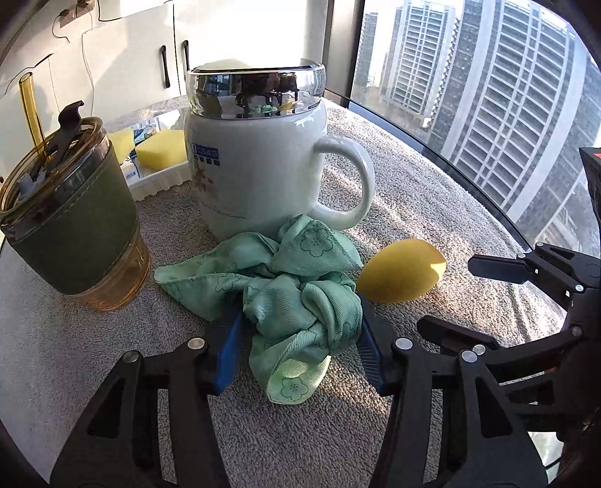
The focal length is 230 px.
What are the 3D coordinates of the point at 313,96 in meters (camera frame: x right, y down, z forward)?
(0.008, -0.080, 0.111)

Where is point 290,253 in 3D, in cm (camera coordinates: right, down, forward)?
(-0.4, 0.7, 11.8)

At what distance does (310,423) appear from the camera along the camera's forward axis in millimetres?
102

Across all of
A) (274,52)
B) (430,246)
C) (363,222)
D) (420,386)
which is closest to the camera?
(420,386)

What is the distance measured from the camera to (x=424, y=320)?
0.395 feet

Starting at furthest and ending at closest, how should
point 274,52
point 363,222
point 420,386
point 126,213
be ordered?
point 274,52 → point 363,222 → point 126,213 → point 420,386

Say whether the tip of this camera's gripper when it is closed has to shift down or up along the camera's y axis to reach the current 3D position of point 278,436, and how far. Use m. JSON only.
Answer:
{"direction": "down", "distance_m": 0.077}

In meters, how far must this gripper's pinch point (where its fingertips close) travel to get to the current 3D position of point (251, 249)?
0.040

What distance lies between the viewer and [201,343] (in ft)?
0.243

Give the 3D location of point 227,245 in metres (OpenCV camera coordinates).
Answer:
(-0.043, 0.003, 0.137)

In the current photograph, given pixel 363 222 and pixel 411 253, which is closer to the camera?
pixel 411 253

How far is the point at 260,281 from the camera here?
113 millimetres

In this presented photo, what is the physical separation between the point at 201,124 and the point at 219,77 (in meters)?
0.029

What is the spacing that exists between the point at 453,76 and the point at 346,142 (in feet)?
2.472

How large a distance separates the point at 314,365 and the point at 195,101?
14.6 centimetres

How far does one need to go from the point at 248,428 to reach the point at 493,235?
30.0 cm

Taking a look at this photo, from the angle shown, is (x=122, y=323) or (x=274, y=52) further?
(x=274, y=52)

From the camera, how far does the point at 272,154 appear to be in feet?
0.384

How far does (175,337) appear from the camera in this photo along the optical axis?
0.128m

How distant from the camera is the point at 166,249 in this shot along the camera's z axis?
0.170 metres

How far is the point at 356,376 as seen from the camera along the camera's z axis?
4.75 inches

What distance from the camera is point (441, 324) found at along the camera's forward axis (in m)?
0.107

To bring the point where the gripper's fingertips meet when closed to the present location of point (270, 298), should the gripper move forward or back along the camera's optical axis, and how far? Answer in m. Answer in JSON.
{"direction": "back", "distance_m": 0.033}

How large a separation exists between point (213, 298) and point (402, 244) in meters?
0.118

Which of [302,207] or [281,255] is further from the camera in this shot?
[302,207]

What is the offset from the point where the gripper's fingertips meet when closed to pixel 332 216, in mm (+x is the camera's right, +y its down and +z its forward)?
(23, -51, 25)

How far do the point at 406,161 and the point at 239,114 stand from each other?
0.248 m
